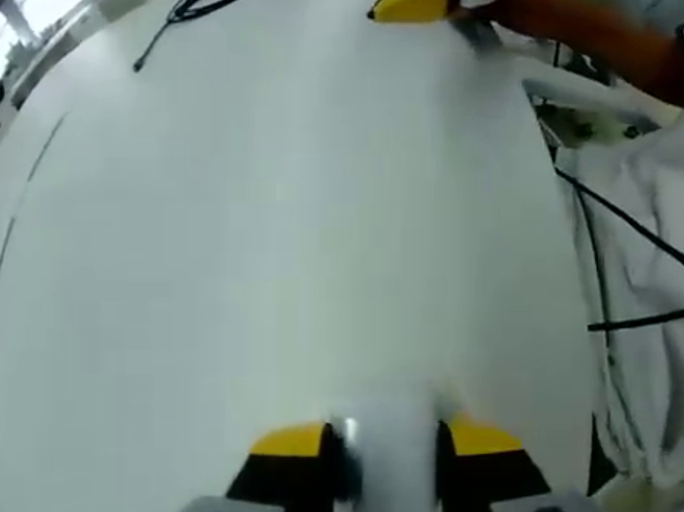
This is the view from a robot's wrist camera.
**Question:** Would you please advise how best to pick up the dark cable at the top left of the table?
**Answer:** Grip the bundled part gently and lift it slowly, so that the loose end doesn't snag or get pulled sharply.

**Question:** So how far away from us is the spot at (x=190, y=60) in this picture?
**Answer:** 268 millimetres

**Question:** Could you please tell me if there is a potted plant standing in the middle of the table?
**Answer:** No, there is no potted plant in the middle of the table.

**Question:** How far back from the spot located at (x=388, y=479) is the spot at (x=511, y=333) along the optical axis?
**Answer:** 48 millimetres

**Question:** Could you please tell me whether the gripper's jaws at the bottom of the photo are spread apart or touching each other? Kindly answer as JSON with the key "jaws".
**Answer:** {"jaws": "spread apart"}

